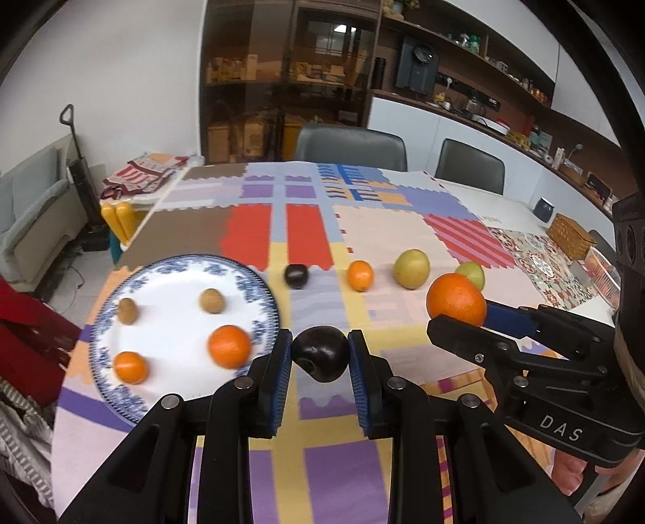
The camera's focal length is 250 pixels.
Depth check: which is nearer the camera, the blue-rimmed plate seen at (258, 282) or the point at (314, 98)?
blue-rimmed plate seen at (258, 282)
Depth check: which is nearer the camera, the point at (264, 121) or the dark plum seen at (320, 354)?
dark plum seen at (320, 354)
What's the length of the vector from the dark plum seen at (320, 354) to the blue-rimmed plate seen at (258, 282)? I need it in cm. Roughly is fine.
18
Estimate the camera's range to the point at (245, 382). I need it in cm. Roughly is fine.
8
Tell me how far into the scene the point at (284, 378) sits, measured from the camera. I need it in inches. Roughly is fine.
4
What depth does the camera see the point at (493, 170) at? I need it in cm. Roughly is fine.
83
